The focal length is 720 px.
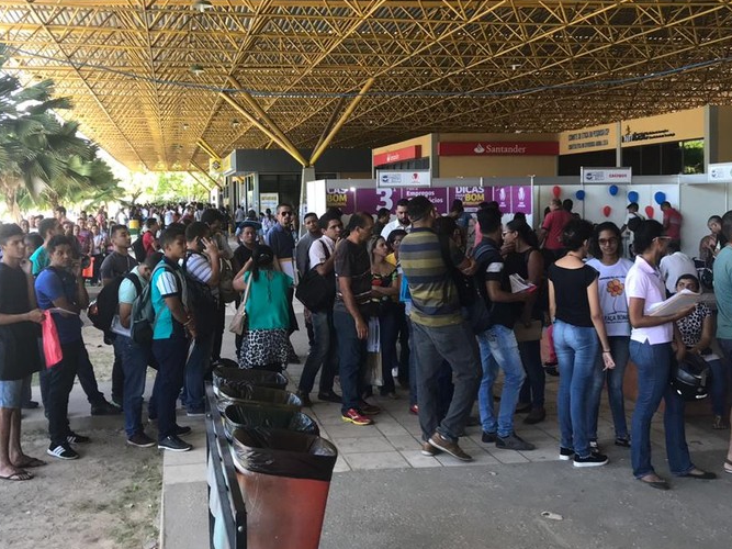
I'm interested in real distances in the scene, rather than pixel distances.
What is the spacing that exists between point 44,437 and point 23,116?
12.1m

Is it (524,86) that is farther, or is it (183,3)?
(524,86)

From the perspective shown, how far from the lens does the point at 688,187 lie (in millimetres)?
16027

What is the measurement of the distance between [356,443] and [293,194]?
133ft

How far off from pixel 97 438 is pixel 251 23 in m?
15.5

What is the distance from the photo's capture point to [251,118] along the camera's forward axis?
1125 inches

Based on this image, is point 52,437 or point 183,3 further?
point 183,3

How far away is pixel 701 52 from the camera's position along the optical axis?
26308 mm

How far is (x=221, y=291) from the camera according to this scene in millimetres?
6483

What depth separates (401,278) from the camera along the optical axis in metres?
6.78

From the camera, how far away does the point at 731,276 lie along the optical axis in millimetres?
4940

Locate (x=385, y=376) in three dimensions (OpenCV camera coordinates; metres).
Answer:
(0.19, 1.00, 7.24)

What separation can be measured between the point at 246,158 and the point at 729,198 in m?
31.9

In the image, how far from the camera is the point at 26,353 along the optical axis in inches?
201

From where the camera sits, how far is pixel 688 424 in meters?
6.28

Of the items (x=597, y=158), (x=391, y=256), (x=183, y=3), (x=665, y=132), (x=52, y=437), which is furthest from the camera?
(x=597, y=158)

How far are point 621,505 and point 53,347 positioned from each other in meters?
4.04

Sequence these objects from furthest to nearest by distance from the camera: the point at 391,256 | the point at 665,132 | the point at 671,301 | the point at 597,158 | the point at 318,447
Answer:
the point at 597,158 → the point at 665,132 → the point at 391,256 → the point at 671,301 → the point at 318,447

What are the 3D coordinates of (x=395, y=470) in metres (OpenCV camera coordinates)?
(0.20, 1.34, 5.06)

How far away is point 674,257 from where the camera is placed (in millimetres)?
6276

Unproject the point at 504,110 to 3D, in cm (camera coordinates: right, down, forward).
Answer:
(708, -845, 3725)

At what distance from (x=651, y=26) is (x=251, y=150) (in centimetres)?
2640

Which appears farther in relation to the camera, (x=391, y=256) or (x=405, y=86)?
(x=405, y=86)
